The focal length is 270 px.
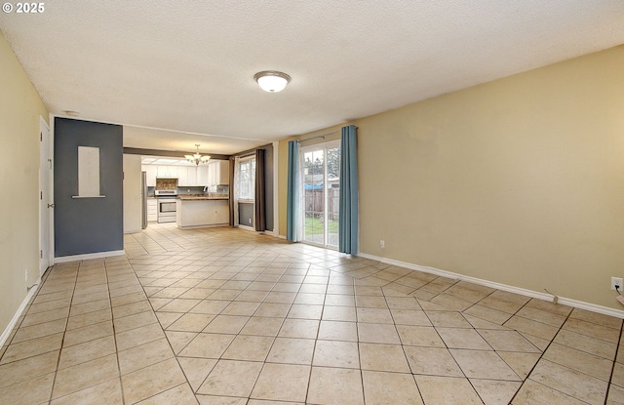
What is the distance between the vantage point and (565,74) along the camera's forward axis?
269 cm

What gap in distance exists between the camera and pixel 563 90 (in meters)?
2.71

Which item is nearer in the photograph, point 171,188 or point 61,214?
point 61,214

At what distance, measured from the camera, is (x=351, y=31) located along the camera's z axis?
2199mm

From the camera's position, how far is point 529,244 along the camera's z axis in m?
2.92

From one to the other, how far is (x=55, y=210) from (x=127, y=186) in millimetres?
3081

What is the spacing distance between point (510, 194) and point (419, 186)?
1.11 m

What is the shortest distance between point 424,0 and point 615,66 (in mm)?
2071

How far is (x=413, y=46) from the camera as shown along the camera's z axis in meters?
2.42

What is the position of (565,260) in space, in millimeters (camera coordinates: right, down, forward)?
(2539, 575, 2707)

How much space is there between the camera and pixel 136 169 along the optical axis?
762 cm

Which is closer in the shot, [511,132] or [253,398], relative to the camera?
[253,398]

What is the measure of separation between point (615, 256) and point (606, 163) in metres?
0.85

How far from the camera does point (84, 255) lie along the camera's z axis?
4695 mm

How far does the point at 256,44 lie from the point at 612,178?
3.43 m

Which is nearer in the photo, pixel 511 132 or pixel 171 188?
pixel 511 132

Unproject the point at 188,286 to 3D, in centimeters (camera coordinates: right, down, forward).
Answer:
(-151, 103, 332)

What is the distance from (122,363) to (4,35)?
2.78m

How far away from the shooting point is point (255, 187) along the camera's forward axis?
7.42 meters

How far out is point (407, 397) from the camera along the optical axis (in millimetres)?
1499

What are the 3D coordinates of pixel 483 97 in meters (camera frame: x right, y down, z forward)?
(2.04, -1.26, 3.24)

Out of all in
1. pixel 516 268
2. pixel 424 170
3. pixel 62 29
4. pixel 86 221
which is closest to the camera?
pixel 62 29

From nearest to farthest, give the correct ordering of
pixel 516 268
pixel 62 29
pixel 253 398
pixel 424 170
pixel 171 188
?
pixel 253 398
pixel 62 29
pixel 516 268
pixel 424 170
pixel 171 188
